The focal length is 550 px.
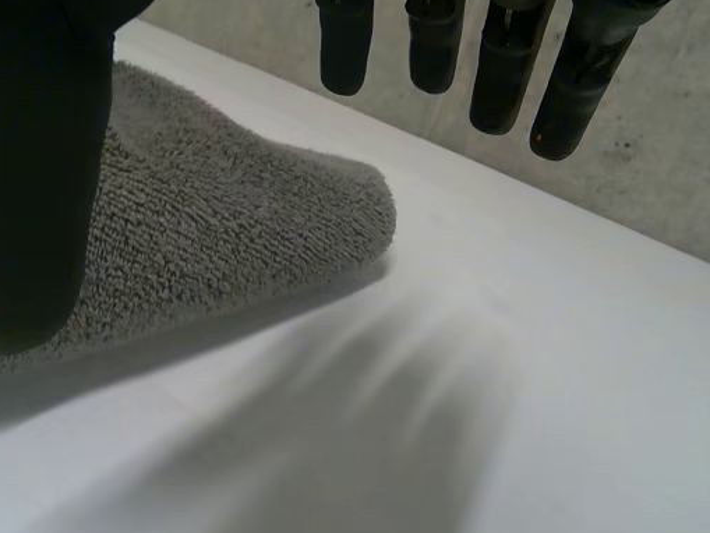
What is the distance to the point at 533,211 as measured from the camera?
1.804 feet

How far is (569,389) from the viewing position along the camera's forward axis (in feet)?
0.906

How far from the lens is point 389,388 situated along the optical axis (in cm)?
23.6

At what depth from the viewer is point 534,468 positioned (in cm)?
21.9

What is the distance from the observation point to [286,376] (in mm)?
223

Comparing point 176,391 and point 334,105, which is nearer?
point 176,391

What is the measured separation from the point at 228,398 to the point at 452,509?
0.090 meters

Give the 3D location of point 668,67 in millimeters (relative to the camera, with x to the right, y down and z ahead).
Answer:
(308, -195, 558)

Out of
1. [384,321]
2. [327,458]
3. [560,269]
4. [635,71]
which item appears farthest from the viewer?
[635,71]

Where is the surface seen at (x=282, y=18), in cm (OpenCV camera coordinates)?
(-9.8, -33.1, 73.7)

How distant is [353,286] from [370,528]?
0.147 metres

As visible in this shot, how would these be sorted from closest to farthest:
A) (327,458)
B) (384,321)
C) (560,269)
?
(327,458)
(384,321)
(560,269)

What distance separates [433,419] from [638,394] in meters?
0.134

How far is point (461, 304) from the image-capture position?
320 mm

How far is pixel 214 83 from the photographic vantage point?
2.066 feet

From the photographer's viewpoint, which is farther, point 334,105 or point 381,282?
point 334,105

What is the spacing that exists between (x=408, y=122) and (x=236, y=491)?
594 millimetres

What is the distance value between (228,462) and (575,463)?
143 mm

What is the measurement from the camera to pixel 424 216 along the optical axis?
43.1 centimetres

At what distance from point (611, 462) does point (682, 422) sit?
72 millimetres

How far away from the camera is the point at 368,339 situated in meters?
0.262

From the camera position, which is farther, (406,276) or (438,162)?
(438,162)

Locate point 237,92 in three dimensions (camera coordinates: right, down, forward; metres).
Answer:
(-0.133, -0.197, 0.622)
